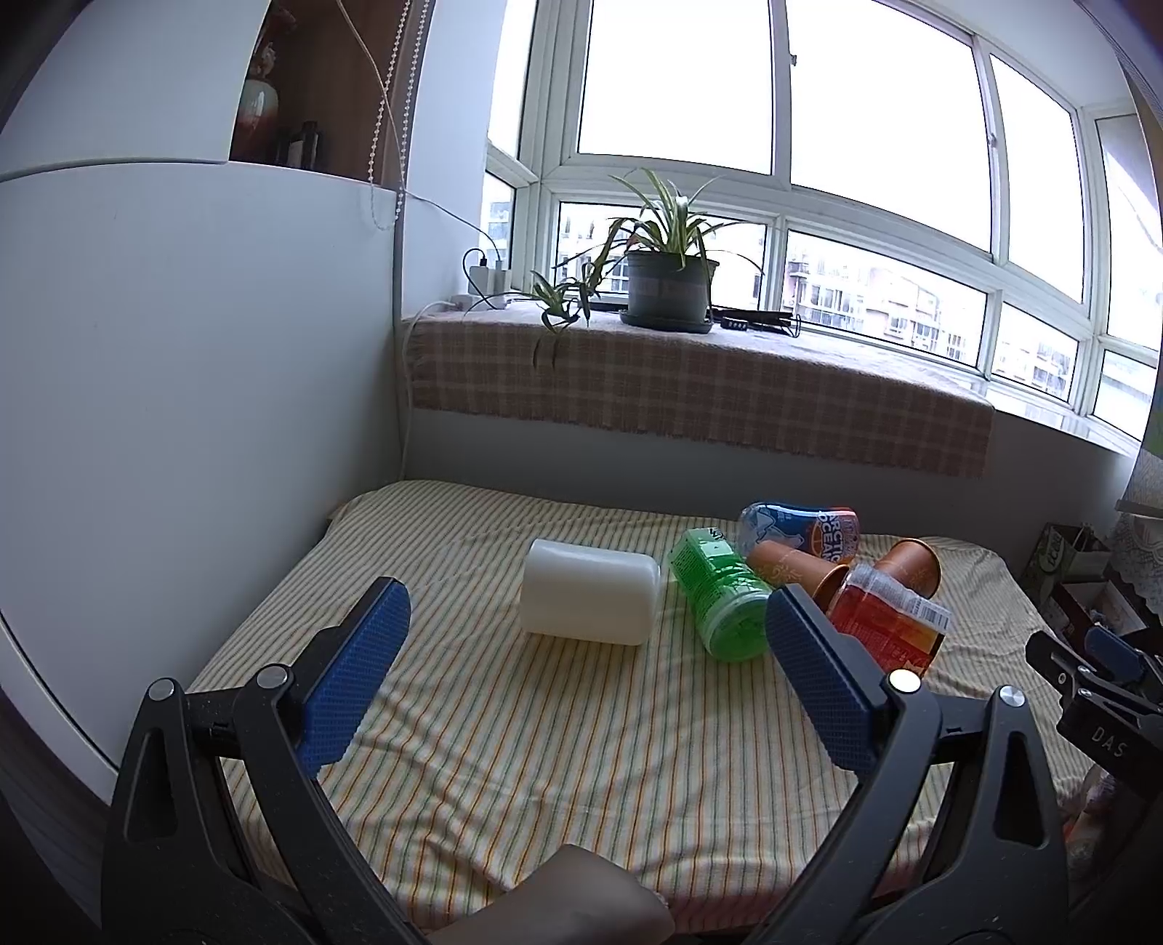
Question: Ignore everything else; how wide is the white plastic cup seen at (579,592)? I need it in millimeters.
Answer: 94 mm wide.

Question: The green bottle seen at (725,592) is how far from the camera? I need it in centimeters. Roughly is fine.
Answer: Close to 30 cm.

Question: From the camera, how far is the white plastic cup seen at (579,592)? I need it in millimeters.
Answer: About 300 mm from the camera.

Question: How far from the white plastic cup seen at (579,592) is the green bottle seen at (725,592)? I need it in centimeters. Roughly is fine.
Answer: They're about 10 cm apart.

